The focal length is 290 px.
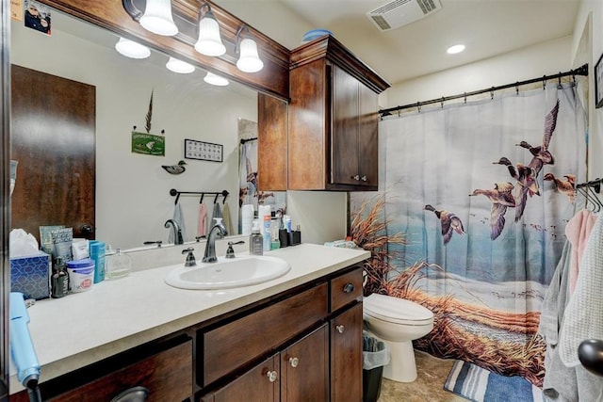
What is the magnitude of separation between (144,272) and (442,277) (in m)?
2.07

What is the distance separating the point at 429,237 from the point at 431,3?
160 centimetres

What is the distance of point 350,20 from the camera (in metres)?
1.92

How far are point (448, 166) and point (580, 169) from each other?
0.75 m

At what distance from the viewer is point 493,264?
6.76ft

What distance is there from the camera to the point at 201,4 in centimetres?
130

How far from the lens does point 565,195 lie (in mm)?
1845

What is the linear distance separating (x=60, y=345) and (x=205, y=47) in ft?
3.94

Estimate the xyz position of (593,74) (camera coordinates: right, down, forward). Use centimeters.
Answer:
(153, -66, 151)

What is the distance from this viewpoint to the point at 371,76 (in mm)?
2006

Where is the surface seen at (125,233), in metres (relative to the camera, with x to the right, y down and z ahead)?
(-0.72, 0.13, 1.19)

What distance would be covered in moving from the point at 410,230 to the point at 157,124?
1.98 metres

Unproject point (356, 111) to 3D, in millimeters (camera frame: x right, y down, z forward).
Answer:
(364, -591, 1901)

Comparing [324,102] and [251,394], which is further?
[324,102]

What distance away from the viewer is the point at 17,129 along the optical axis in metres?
0.91

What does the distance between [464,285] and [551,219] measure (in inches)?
28.1

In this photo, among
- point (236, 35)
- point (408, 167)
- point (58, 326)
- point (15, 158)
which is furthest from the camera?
point (408, 167)

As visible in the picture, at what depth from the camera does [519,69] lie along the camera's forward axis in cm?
226

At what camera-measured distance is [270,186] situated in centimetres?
180

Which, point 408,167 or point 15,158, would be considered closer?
point 15,158

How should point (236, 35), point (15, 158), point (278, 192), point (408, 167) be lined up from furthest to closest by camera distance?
point (408, 167)
point (278, 192)
point (236, 35)
point (15, 158)

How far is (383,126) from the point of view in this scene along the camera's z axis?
97.7 inches
